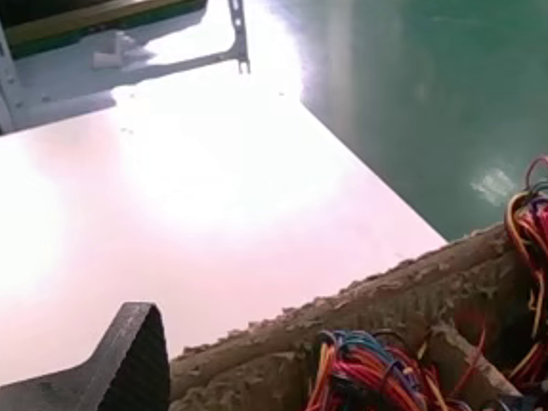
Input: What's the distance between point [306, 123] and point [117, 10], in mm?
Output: approximately 927 millimeters
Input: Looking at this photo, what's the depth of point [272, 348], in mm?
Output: approximately 372 millimeters
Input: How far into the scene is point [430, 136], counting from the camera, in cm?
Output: approximately 214.2 centimeters
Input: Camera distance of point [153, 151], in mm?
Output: approximately 982 millimeters
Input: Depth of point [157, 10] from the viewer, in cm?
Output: approximately 182.8 centimeters
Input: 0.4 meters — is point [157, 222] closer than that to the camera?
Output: nope
